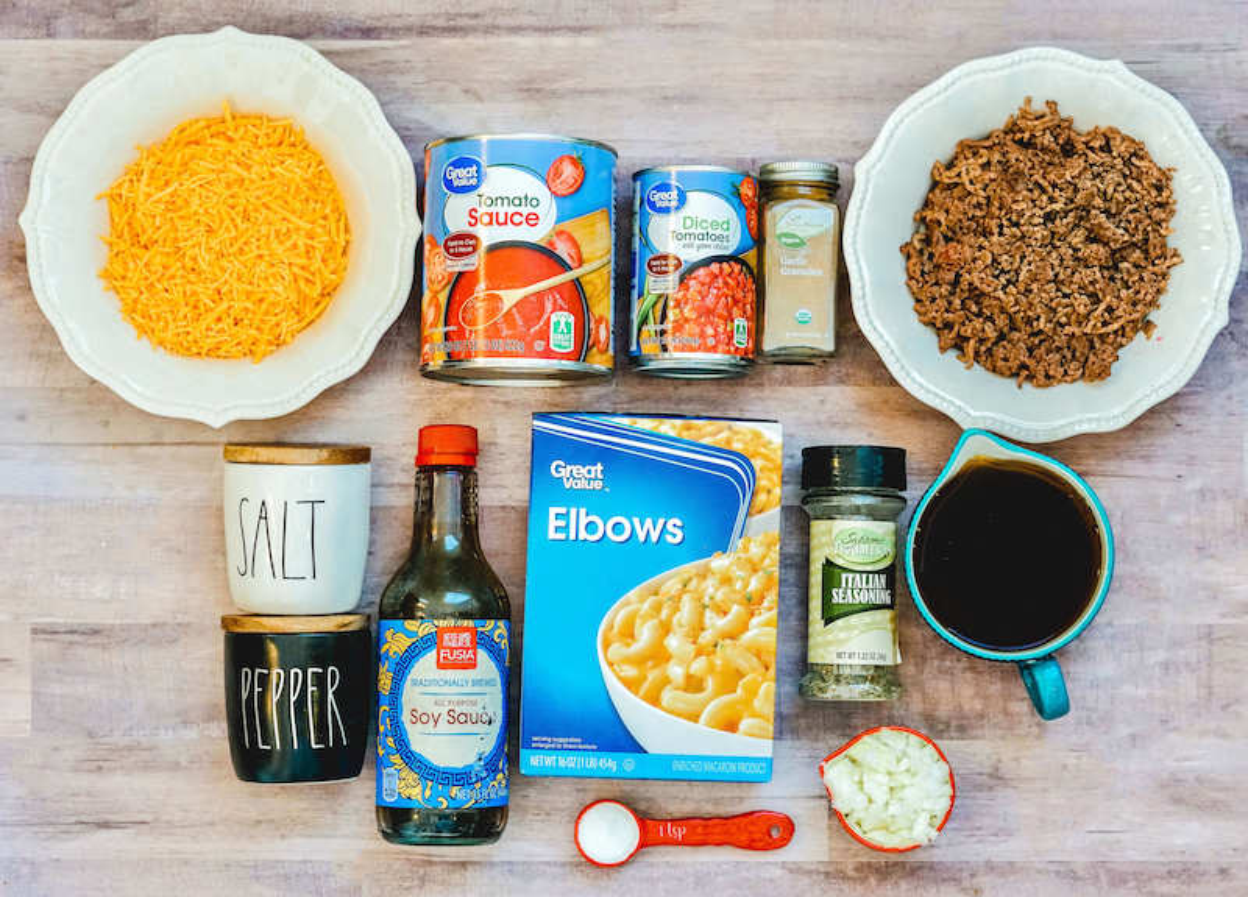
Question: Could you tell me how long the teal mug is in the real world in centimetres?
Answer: 14.7

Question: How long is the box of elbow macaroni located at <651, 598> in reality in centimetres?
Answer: 18.5

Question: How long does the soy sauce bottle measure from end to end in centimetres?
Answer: 20.8

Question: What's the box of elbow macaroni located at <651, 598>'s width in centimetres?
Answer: 12.9

